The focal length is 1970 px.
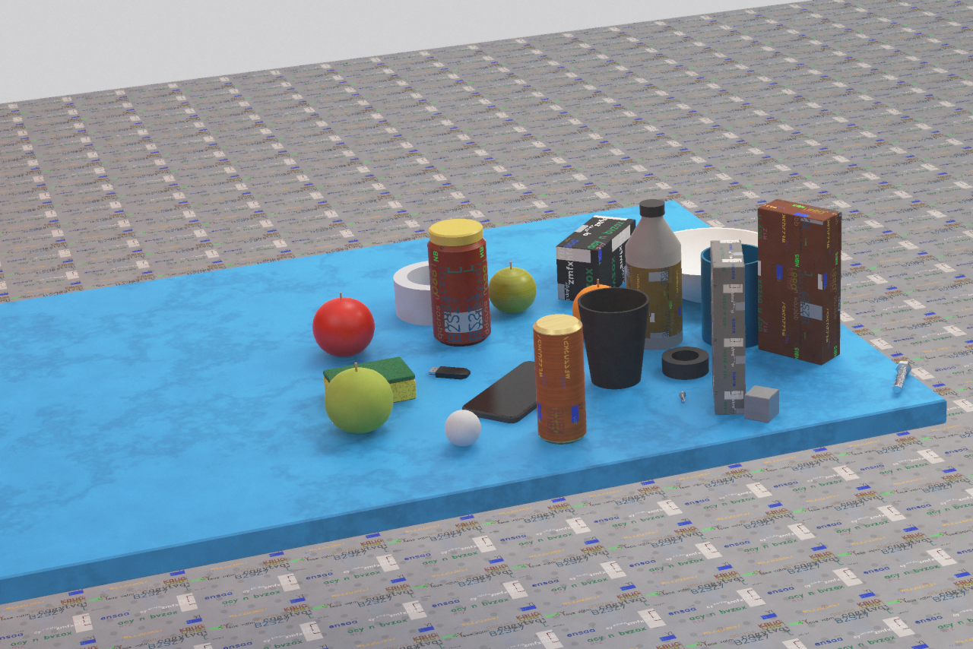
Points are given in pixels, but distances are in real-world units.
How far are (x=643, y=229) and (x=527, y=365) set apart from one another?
0.211 m

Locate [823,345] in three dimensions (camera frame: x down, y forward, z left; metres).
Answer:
(0.024, 2.291, -0.392)

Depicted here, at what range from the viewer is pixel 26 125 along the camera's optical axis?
6.164m

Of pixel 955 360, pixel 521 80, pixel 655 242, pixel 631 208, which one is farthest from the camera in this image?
pixel 521 80

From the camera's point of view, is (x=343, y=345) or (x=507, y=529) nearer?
(x=343, y=345)

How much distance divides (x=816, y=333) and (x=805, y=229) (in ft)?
0.413

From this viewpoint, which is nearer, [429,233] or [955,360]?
[429,233]

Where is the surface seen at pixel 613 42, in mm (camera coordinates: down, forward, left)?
(-963, 6741, -433)

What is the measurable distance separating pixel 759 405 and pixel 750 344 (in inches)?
8.42

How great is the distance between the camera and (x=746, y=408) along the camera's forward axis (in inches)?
85.29

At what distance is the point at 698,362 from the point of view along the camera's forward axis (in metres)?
2.277

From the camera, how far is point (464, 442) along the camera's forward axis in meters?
2.129

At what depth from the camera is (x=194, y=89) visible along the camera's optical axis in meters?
6.464

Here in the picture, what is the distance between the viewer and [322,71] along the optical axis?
21.613 feet

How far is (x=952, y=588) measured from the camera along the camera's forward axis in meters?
3.197

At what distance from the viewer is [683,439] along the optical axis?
2132 millimetres

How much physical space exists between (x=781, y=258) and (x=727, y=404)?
211mm

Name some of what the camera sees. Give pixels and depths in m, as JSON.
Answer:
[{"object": "box", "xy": [593, 255], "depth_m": 2.498}, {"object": "phone", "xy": [508, 396], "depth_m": 2.244}]
